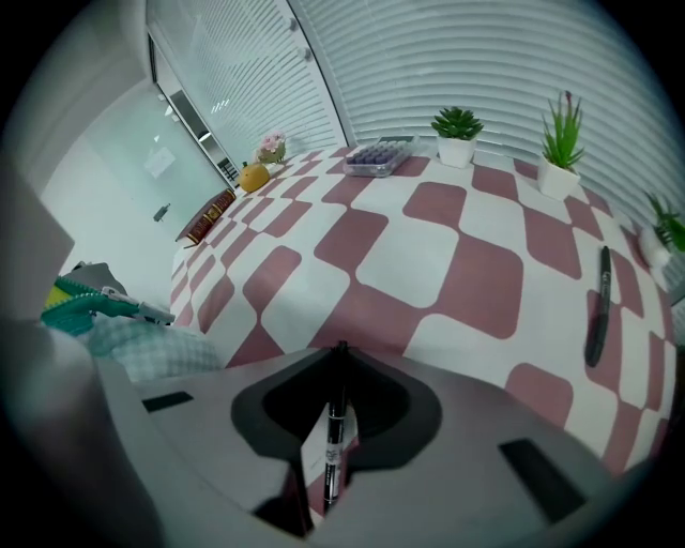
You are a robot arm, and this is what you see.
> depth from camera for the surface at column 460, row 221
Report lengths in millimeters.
138 millimetres
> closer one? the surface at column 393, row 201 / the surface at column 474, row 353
the surface at column 474, row 353
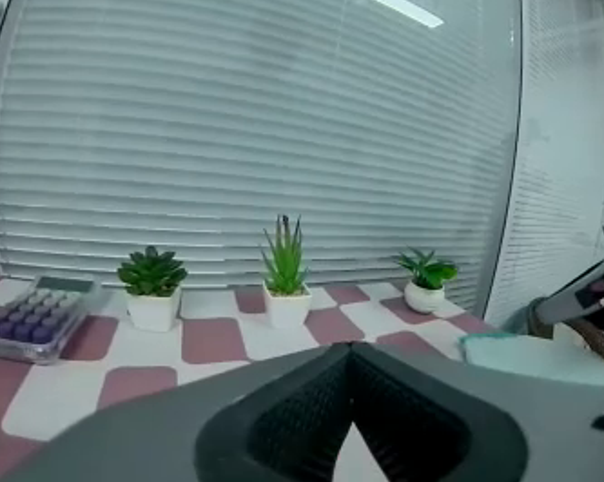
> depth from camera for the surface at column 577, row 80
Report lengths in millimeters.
613 millimetres
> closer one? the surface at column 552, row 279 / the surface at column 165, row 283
the surface at column 165, row 283
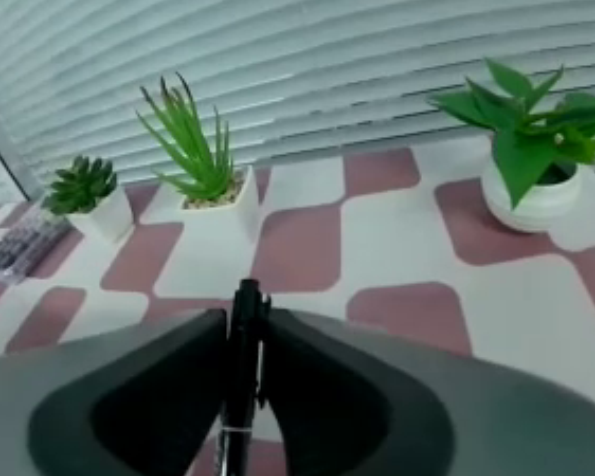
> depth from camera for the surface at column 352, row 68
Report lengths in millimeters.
276 millimetres
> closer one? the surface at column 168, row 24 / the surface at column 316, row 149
the surface at column 168, row 24
